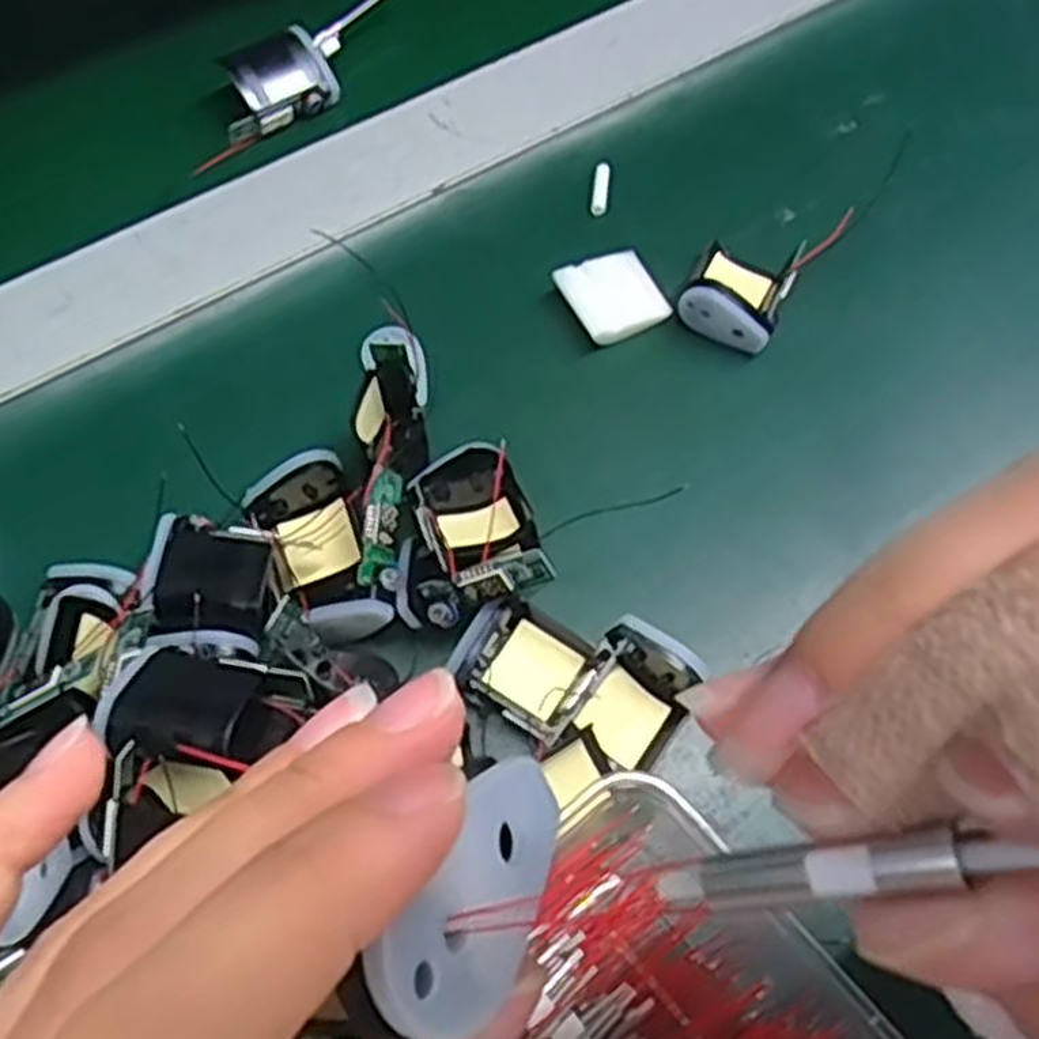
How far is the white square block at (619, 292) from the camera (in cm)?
39.6
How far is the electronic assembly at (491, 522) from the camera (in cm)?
33.1
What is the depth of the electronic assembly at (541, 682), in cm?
32.5
